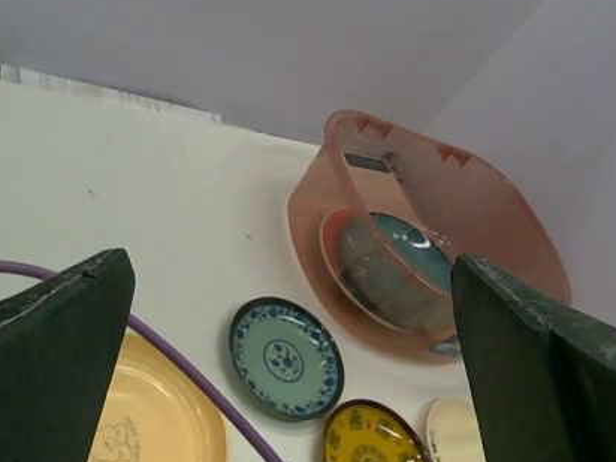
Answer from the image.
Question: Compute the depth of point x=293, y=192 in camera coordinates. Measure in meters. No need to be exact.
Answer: 0.86

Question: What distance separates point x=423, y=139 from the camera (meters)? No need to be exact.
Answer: 0.90

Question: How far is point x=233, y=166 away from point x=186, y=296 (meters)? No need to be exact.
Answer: 0.26

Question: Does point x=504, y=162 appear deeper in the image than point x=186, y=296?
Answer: yes

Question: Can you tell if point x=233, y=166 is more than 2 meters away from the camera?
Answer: no

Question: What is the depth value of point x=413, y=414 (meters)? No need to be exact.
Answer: 0.74

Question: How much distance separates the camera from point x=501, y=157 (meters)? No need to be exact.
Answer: 1.01

